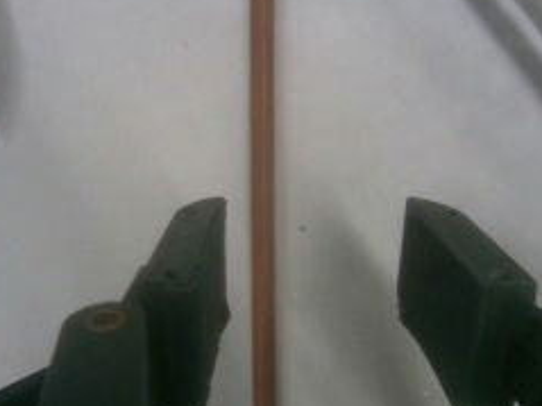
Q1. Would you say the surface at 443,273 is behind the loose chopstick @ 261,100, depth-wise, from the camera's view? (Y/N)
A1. N

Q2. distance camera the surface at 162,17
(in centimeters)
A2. The camera is 15.1 cm from the surface at 162,17.

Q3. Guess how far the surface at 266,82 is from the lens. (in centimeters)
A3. That's 14.3 cm.

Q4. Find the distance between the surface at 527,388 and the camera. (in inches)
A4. Somewhere near 2.6 in.

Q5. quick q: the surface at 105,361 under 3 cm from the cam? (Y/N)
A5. N

